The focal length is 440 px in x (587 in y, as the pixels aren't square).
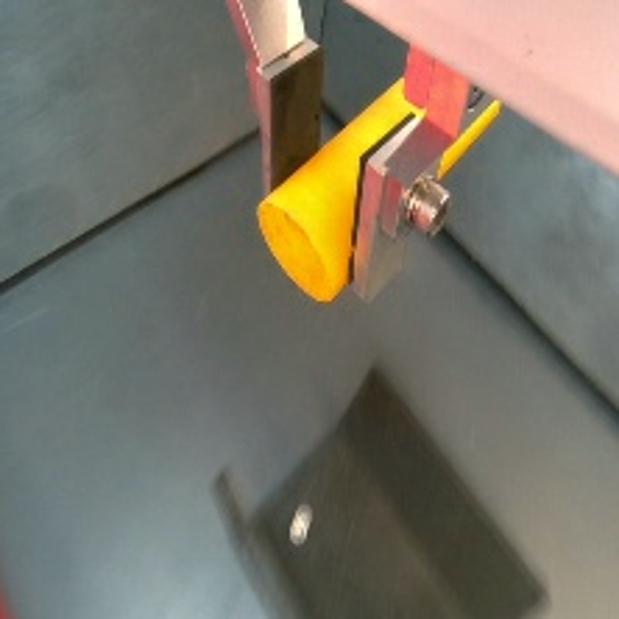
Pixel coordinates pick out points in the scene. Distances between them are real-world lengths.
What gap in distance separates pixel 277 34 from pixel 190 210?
0.240 meters

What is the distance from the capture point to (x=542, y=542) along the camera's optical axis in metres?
0.249

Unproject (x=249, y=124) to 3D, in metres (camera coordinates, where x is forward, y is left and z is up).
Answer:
(0.381, 0.052, 0.121)

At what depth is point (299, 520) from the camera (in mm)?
236

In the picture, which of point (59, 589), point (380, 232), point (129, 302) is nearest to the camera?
point (380, 232)

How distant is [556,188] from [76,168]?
0.342 m

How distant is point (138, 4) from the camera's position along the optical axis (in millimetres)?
327

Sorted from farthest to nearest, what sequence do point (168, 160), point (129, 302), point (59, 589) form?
point (168, 160)
point (129, 302)
point (59, 589)

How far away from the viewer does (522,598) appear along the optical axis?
20.8 cm

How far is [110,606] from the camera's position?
0.226m

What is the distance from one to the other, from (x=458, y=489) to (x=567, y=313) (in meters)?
0.137

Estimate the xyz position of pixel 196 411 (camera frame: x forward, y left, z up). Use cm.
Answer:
(27.6, 7.2, -4.9)

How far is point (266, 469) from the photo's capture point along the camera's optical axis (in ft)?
0.858

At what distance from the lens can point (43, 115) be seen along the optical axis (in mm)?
305

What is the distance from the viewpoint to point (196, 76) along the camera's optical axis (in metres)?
0.353

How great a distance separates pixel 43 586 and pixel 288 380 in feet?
0.531

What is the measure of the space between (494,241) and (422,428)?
0.457ft

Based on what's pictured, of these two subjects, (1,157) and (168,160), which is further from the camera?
(168,160)

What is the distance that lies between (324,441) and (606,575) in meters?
0.165

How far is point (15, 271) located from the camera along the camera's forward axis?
0.308m

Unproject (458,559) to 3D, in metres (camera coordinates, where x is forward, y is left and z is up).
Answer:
(0.226, -0.077, -0.097)

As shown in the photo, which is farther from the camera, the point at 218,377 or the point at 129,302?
the point at 129,302
